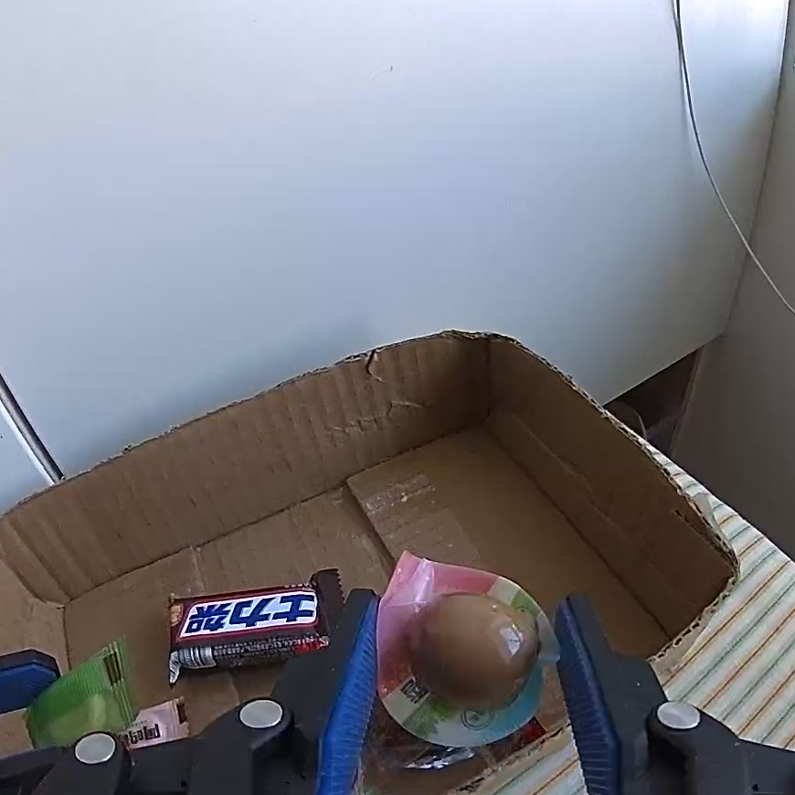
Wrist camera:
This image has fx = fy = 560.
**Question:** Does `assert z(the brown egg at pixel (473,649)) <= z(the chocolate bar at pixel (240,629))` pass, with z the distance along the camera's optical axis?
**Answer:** yes

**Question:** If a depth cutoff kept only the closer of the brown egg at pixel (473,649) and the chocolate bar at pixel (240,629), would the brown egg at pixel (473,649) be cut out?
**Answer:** no

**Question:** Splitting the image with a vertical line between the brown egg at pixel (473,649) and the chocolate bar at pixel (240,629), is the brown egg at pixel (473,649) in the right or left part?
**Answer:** right

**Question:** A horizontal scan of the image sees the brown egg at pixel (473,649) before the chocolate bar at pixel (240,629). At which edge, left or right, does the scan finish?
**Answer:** left

